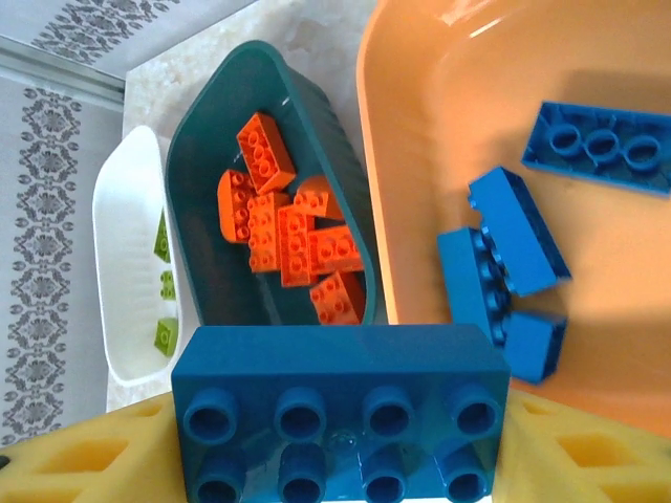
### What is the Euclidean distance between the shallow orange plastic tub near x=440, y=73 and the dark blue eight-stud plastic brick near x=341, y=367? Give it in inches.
9.0 inches

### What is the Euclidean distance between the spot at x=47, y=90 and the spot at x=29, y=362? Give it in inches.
15.1 inches

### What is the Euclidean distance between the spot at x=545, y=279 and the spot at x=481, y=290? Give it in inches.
1.2 inches

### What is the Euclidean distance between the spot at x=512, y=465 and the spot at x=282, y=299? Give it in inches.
11.2 inches

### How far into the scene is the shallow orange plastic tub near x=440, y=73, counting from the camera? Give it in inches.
9.9 inches

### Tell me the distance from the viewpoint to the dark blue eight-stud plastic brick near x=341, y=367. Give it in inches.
3.0 inches

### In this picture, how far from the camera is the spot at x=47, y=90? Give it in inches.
22.6 inches

